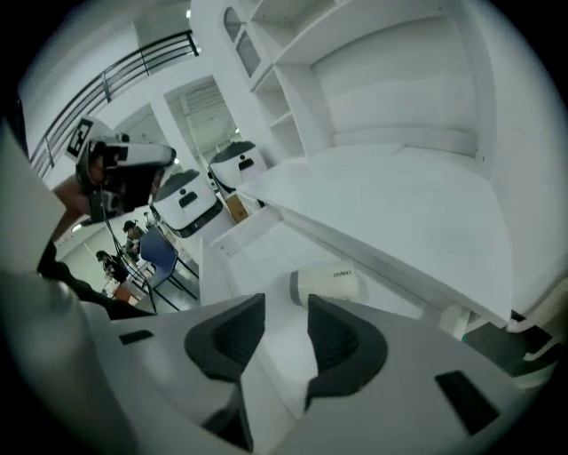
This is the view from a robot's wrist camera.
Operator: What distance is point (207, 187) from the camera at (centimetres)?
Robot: Around 111.3 centimetres.
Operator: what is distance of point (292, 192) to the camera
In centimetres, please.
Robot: It's roughly 39.9 centimetres from the lens.
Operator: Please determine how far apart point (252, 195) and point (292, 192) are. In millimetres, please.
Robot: About 203 millimetres.
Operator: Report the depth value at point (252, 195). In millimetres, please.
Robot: 529 millimetres, roughly.
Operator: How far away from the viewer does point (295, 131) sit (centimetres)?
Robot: I'd estimate 82.0 centimetres.
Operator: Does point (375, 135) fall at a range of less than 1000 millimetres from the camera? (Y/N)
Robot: Y.
